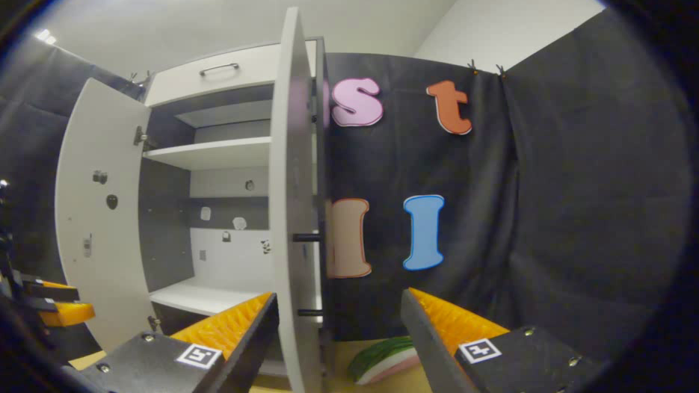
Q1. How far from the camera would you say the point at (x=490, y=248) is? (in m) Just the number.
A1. 0.866

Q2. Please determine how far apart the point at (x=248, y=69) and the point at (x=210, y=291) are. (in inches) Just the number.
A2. 29.8

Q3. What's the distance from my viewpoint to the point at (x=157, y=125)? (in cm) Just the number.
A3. 51.7

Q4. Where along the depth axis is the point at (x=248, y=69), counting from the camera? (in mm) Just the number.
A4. 493

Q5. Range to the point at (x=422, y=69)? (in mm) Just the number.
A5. 910

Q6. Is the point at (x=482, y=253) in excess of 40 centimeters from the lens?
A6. Yes.

